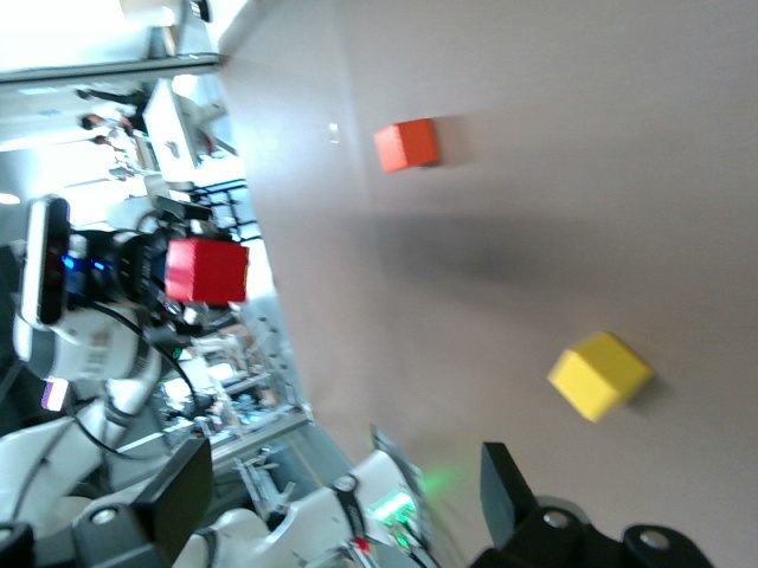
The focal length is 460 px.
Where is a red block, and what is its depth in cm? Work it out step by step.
Location: (206, 271)
Edges: (167, 269), (245, 274)
Apparent span = sqrt((245 - 167)**2 + (274 - 269)**2) = 78 px
True span ~ 5.5 cm
Distance = focal length * true span / apparent span = 460 * 5.5 / 78 = 32.4 cm
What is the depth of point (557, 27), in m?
0.364
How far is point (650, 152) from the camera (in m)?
0.329
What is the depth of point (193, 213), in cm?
38.9
